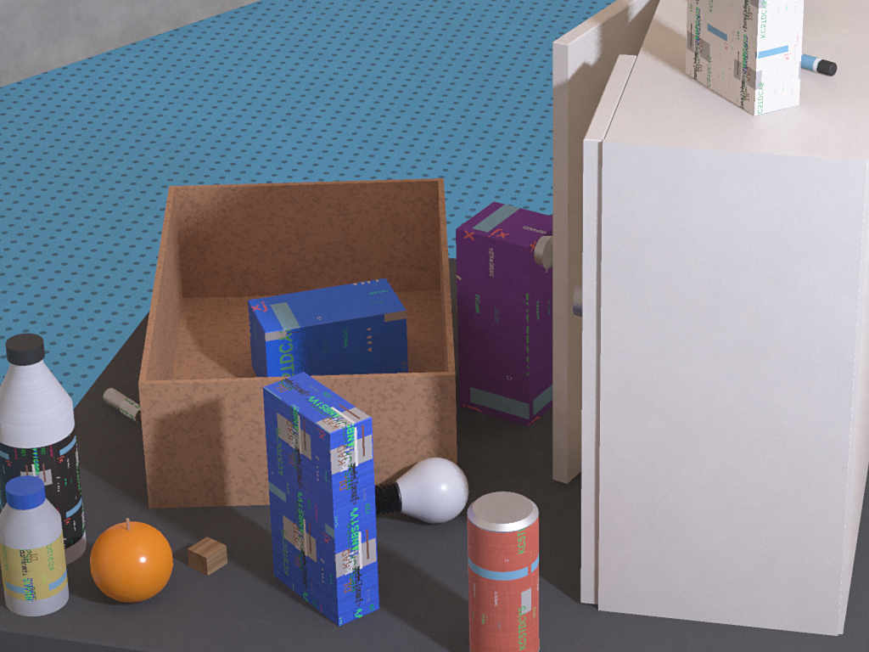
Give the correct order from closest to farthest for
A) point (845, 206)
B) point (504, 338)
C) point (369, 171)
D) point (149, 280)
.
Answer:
point (845, 206) → point (504, 338) → point (149, 280) → point (369, 171)

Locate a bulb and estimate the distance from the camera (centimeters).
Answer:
(425, 491), 217.4 centimeters

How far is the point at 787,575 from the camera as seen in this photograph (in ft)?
6.679

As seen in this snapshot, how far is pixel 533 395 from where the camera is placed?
233.2cm

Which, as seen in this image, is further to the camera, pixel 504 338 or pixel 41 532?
pixel 504 338

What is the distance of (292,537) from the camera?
2.095 m

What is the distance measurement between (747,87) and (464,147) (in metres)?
2.976

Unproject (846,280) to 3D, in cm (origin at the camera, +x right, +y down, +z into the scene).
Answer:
(29.6, -3.3, 190.8)

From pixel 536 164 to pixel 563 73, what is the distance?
2.755 metres

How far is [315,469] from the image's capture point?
2.029 m

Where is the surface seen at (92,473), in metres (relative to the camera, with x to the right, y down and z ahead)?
(-0.294, 0.127, 2.288)

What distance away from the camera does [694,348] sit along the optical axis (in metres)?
1.961

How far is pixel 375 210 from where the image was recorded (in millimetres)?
2525

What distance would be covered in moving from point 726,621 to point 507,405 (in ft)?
1.170

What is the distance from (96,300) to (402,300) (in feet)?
6.291

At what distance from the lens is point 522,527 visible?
1957mm

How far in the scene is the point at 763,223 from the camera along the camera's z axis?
6.237 ft

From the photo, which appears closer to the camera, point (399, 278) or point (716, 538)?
point (716, 538)
